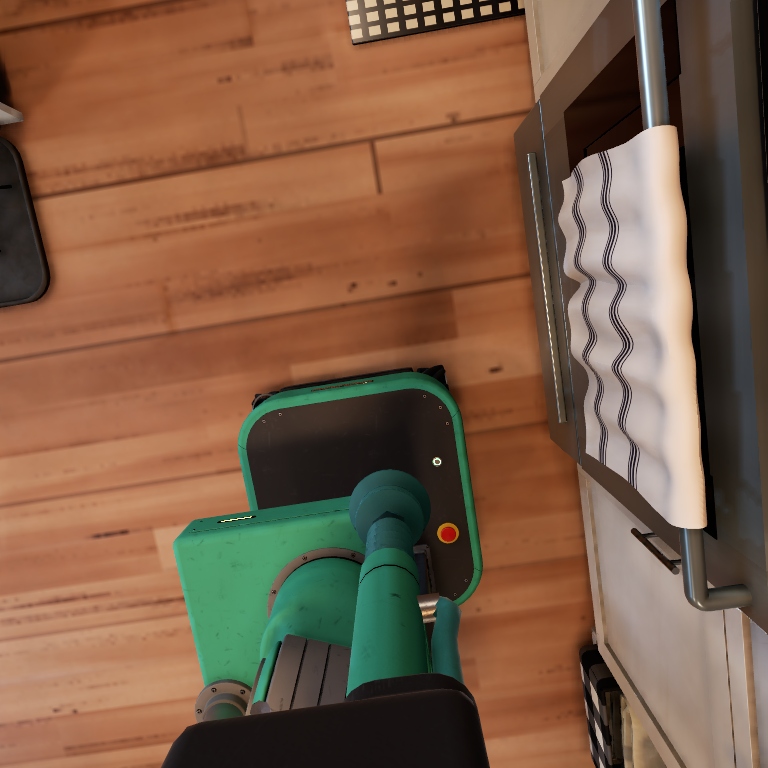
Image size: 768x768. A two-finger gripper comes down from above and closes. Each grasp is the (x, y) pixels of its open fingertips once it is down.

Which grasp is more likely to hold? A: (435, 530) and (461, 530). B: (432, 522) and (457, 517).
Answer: A

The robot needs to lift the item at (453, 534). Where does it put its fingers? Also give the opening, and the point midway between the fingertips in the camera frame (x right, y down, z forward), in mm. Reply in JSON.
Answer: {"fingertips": [[436, 536], [460, 530]], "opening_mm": 56, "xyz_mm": [142, 330, 1240]}

